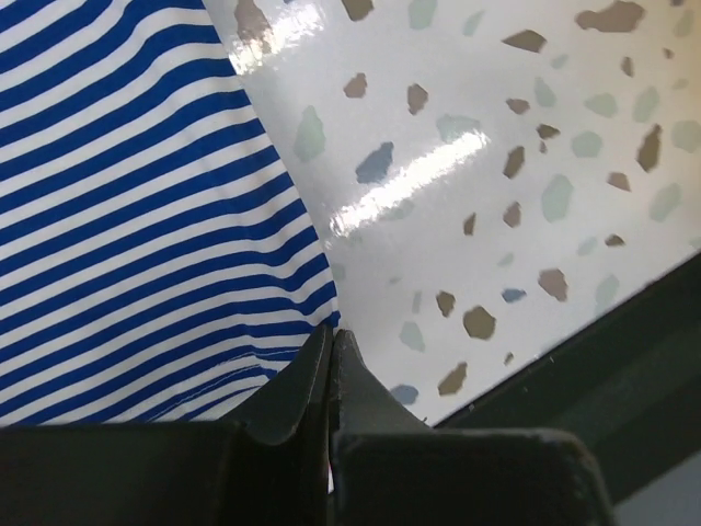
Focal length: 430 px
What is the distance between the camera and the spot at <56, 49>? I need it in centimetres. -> 13.5 centimetres
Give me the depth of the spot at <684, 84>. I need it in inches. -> 7.4 inches
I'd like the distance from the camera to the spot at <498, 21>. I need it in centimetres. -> 16.6 centimetres
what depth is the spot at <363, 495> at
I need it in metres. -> 0.030 metres
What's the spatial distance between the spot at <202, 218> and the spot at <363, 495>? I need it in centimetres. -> 14.4 centimetres
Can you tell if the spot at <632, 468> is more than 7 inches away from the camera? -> yes
